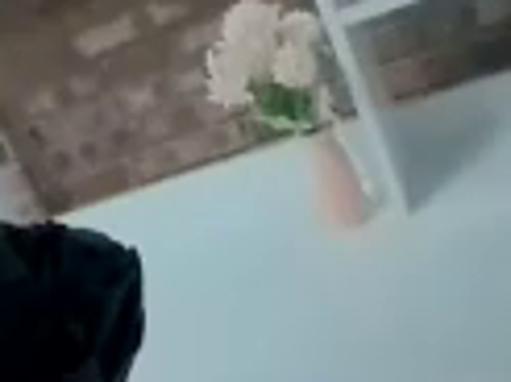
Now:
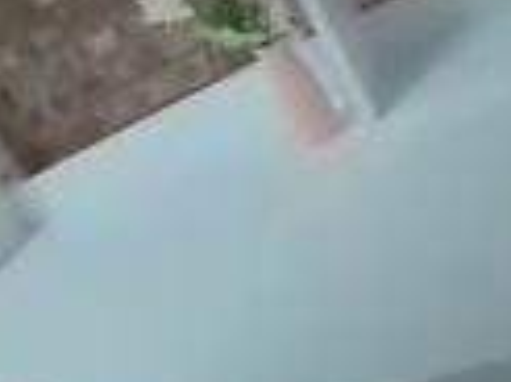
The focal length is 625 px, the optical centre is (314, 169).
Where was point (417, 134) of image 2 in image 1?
[443, 229]
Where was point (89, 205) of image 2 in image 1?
hidden
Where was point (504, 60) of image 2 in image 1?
out of view
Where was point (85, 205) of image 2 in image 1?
hidden
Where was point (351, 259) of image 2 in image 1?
[383, 346]
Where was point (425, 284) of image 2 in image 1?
[455, 378]
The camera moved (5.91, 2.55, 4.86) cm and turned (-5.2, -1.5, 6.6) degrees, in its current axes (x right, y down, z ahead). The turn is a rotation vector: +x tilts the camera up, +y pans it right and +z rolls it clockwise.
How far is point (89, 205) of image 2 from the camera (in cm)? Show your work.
In image 1: hidden, so can't triangulate
Estimated depth ≈ 99.2 cm
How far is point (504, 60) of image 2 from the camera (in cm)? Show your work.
In image 1: out of view, so can't triangulate
Estimated depth ≈ 65.6 cm
